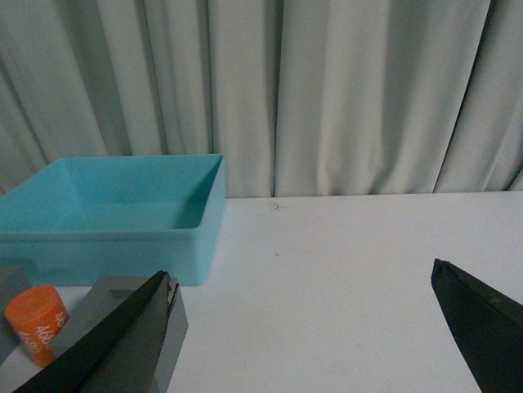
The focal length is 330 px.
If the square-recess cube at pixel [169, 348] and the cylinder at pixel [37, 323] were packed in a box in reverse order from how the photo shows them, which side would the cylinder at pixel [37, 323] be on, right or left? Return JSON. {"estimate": "right"}
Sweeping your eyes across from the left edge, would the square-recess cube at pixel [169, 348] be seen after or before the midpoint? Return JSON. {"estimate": "before"}
